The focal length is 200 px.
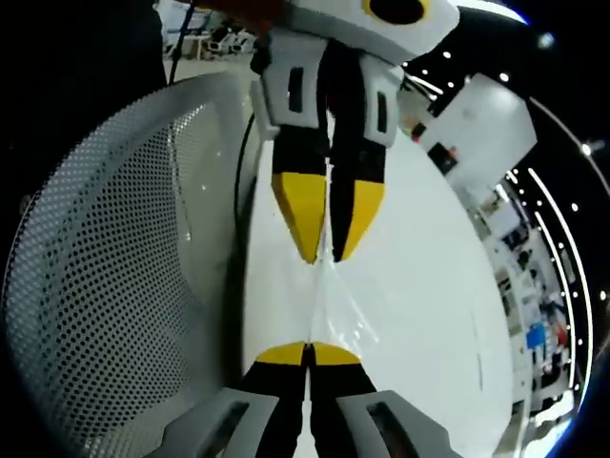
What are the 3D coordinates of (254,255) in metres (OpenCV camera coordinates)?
(-0.060, 0.013, 0.238)

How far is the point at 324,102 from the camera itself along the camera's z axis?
9.1 centimetres

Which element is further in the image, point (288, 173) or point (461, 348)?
point (461, 348)

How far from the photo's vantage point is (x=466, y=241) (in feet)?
1.56

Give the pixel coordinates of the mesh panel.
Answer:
(105,277)

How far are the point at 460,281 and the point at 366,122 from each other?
42.5 cm

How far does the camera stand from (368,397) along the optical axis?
50mm

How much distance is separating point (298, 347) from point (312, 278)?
147mm

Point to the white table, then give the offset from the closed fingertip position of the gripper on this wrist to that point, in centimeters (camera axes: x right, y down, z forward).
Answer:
(419,286), offset (17.8, 1.5, 16.5)

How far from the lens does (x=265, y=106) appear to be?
81mm

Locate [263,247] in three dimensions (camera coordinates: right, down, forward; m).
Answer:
(-0.052, 0.004, 0.248)

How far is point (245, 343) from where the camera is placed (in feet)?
0.57

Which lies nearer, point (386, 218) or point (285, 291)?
point (285, 291)

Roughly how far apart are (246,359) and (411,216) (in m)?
0.44

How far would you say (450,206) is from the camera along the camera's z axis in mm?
603

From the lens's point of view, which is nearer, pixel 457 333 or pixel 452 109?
pixel 457 333

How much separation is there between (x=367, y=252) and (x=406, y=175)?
0.47 m

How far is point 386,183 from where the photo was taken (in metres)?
0.49

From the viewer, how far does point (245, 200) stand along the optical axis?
0.29m
